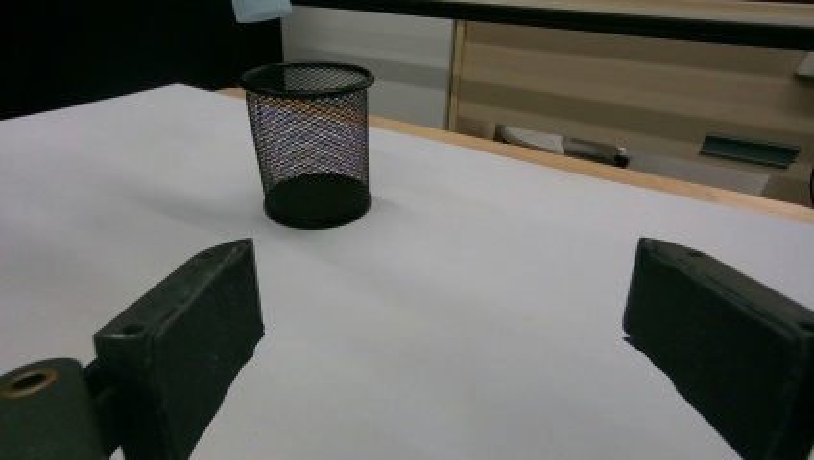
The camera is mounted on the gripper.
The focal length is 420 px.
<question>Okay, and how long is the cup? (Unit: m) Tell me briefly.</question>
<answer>Probably 0.126 m.</answer>
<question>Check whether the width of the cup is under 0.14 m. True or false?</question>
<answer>True.</answer>
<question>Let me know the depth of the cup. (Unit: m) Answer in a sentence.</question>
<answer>It's roughly 0.267 m from the lens.</answer>
